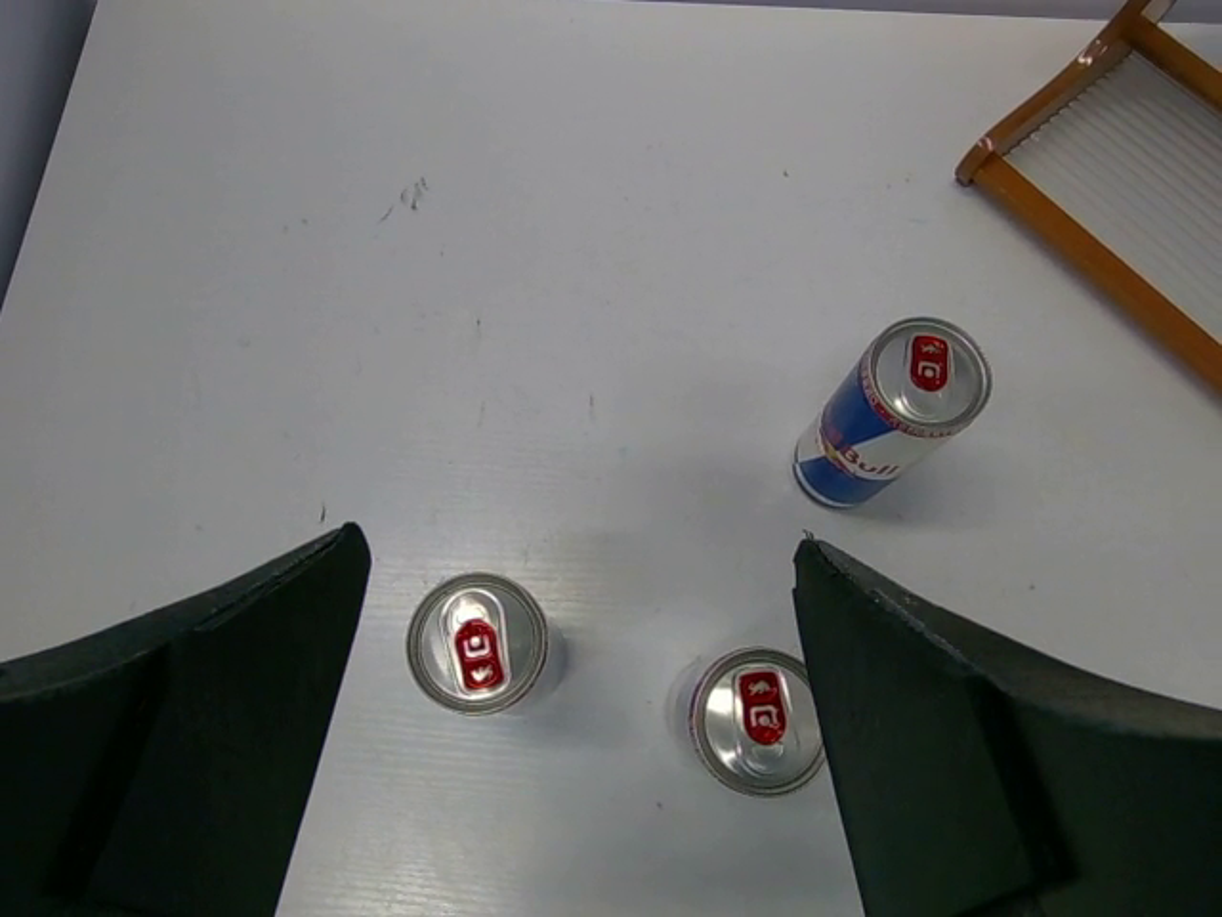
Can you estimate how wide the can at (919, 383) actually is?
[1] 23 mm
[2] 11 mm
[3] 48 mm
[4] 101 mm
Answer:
[3]
